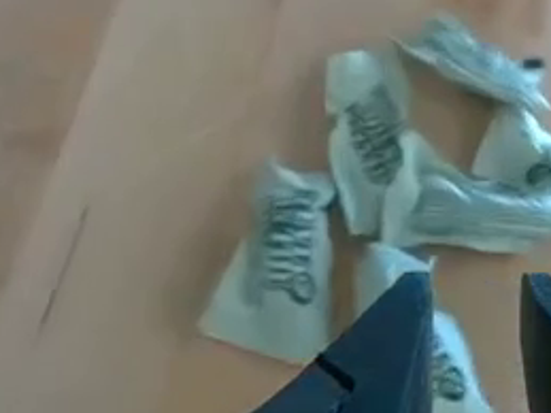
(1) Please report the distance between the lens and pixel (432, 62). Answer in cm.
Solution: 20.1 cm
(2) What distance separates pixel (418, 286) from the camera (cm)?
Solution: 9.9 cm
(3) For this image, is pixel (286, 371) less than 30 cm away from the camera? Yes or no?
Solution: Yes
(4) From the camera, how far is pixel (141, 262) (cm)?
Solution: 19.0 cm
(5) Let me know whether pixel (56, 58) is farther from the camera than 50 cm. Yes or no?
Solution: No
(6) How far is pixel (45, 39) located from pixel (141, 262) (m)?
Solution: 0.073 m
